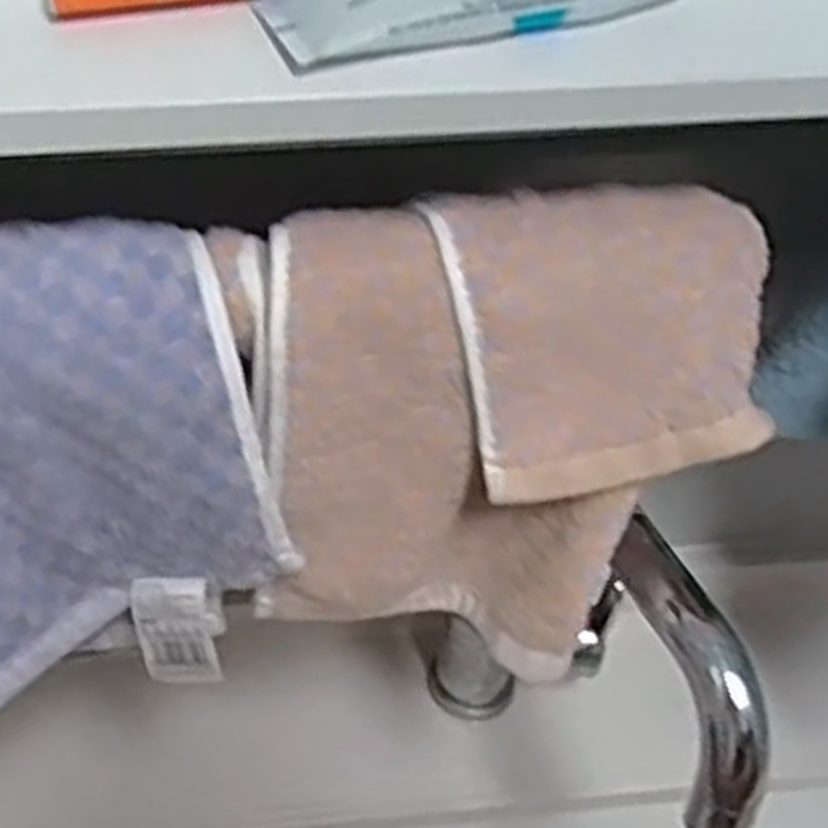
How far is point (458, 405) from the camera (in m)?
0.381
